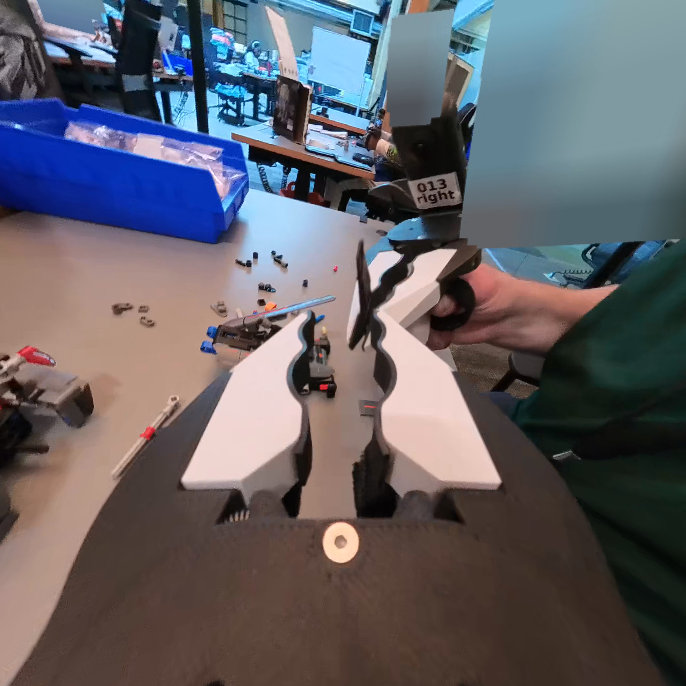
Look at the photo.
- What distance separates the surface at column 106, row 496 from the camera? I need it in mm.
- ~175 millimetres
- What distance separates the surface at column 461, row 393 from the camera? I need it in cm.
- ~8.5 centimetres
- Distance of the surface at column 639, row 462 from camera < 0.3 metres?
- Yes
